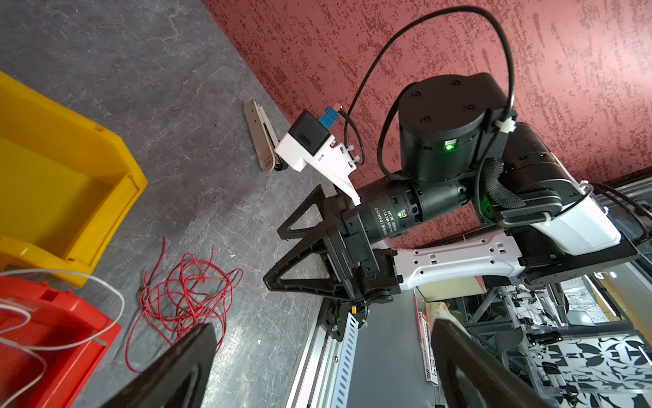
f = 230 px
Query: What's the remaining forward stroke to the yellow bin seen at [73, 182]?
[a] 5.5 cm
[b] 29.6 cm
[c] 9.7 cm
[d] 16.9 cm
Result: [d]
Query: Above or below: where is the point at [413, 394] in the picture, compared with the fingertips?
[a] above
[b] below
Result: [b]
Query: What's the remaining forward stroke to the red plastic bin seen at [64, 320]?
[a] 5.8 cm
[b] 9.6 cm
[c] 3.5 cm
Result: [a]
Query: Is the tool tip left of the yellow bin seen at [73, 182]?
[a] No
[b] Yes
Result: [a]
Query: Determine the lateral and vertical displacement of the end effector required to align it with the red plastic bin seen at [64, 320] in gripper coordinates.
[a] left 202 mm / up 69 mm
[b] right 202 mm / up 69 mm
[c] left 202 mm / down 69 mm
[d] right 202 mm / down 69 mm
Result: [c]
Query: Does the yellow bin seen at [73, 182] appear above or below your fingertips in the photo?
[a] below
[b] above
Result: [b]
